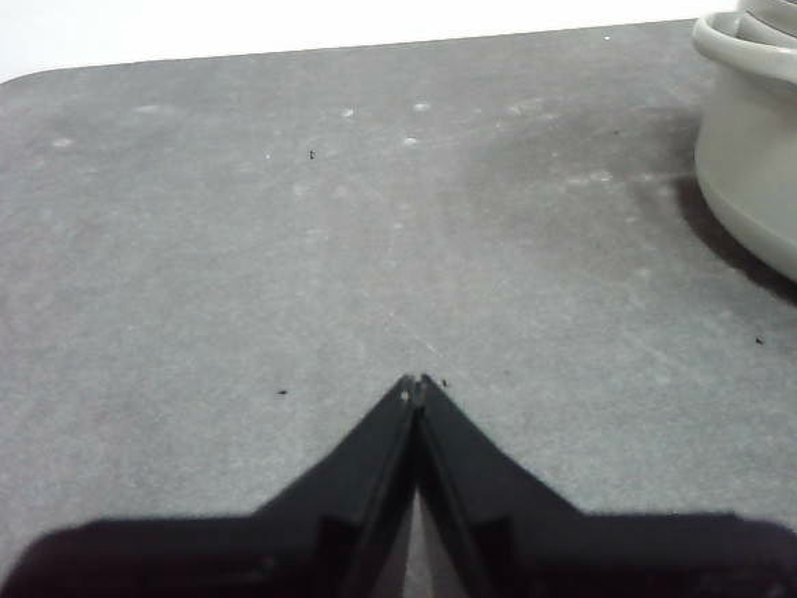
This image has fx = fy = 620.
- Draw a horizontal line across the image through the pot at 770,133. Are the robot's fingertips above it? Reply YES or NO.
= NO
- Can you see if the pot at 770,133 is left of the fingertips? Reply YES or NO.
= NO
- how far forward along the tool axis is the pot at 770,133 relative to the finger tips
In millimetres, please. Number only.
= 180
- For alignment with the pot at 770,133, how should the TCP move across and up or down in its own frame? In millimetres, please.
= right by 159, then up by 30
